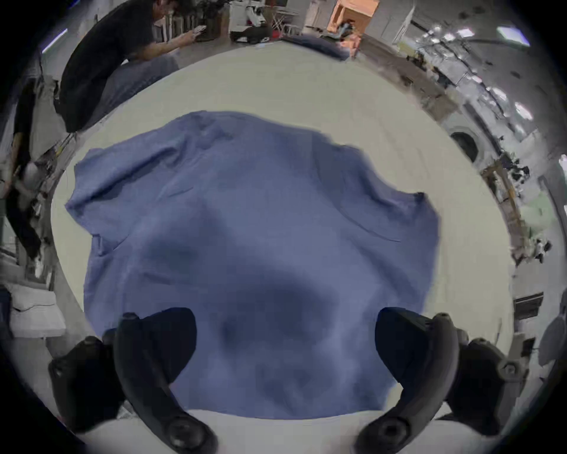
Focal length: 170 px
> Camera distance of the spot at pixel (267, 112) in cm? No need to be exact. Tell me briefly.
The spot at pixel (267, 112) sits 21 cm from the camera.
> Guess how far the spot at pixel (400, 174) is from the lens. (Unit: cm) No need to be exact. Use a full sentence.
The z-distance from the camera to the spot at pixel (400, 174) is 23 cm.
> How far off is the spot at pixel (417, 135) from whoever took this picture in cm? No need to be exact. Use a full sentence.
From the viewpoint of this photo, the spot at pixel (417, 135) is 32 cm away.
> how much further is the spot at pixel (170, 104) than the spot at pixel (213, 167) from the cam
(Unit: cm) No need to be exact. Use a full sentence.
Measured from the camera, the spot at pixel (170, 104) sits behind the spot at pixel (213, 167) by 4 cm.
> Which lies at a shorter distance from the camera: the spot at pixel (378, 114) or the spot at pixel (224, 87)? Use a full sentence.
Between the spot at pixel (224, 87) and the spot at pixel (378, 114), the nearer to the camera turns out to be the spot at pixel (224, 87).
